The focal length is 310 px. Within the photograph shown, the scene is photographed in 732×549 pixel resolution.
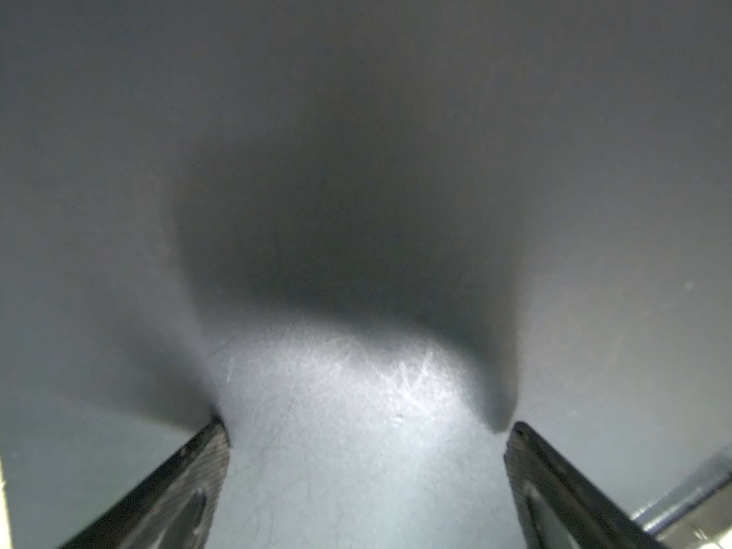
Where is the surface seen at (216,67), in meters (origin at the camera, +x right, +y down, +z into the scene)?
(-0.024, -0.031, 0.049)

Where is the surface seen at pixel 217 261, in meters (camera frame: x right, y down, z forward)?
(-0.031, -0.003, 0.065)

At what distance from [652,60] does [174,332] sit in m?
0.108

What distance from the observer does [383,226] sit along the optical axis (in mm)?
62

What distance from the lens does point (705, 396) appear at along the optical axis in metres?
0.095

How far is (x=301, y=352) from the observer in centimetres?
7.8

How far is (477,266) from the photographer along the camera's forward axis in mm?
68

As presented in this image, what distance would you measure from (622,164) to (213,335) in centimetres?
9.4

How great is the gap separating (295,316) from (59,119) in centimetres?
5.3

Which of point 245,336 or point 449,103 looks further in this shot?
point 245,336

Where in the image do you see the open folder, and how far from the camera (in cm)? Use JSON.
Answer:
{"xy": [372, 190], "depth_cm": 5.9}

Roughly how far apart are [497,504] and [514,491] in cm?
2.6

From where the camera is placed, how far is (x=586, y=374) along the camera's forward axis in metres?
0.088

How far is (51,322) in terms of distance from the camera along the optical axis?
2.78 inches

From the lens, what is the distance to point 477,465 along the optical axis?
4.10 inches

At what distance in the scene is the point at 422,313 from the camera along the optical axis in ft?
0.240
